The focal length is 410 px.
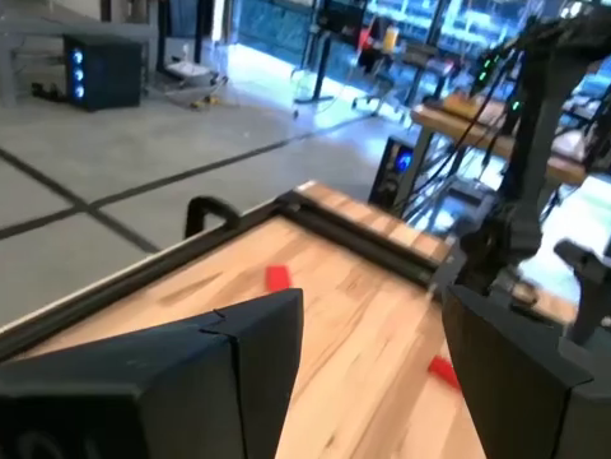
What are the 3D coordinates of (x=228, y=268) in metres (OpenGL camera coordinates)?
(-0.112, -0.057, -0.617)

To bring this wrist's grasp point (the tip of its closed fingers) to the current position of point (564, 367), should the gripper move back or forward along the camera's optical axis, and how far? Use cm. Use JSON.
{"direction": "back", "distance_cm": 4.8}

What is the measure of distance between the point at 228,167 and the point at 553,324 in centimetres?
260.9

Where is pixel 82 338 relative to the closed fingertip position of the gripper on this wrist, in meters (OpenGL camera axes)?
(-0.259, -0.098, -0.352)

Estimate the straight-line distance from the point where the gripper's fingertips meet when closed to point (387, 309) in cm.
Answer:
52.6

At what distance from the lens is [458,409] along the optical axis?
47.7 cm

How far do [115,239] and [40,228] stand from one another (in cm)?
32.4

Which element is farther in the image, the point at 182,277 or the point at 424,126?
the point at 424,126

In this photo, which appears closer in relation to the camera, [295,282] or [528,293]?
[295,282]

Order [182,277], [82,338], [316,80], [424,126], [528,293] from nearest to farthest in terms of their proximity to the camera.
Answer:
[82,338] < [182,277] < [528,293] < [424,126] < [316,80]

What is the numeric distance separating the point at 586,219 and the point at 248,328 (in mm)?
4137

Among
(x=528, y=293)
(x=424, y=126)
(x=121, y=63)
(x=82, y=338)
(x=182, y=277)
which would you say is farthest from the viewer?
(x=121, y=63)

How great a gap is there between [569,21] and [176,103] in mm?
3823

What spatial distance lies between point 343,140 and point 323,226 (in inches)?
135.10

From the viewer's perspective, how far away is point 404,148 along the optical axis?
2.681m

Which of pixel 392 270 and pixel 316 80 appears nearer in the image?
pixel 392 270

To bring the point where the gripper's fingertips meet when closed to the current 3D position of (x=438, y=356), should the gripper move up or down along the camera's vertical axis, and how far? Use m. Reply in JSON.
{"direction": "down", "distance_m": 0.145}

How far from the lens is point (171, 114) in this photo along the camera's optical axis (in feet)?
11.879

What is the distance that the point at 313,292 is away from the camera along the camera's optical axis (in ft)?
2.006

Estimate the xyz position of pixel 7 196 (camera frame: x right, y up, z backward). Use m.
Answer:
(-1.469, 0.159, -2.125)

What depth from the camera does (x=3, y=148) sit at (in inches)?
99.34

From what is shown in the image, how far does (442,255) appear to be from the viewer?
0.772 metres

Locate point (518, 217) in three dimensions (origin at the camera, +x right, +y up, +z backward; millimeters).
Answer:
(297, 17, -554)

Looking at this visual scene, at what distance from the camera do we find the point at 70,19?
10.838 ft

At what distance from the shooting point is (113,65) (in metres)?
3.237

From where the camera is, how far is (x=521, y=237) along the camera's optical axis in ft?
1.826

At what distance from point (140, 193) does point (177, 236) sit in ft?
1.581
